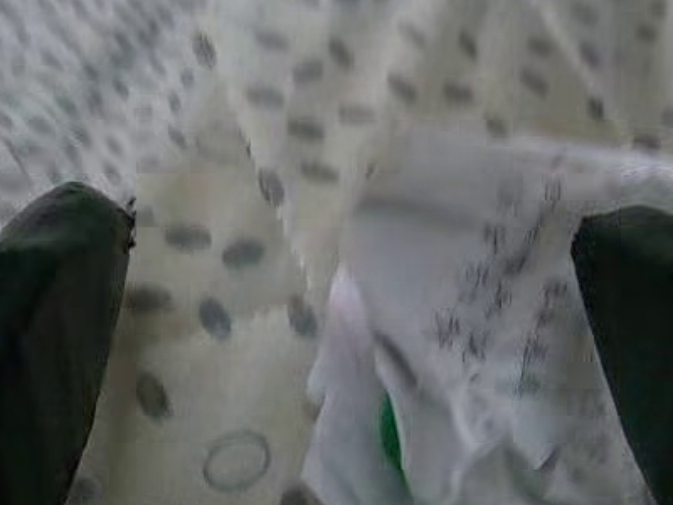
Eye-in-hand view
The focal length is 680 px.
What distance separates the spot at [81, 352] from the camera in centimetres? Return JSON. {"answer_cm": 8.0}
Tell me how far it is between the spot at [362, 26] and the crumpled white paper slip at [500, 354]. I need it in centimetres. Return JSON. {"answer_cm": 9.4}
distance from the spot at [106, 78] to the spot at [130, 310] in centimetres? Return JSON. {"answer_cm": 5.1}
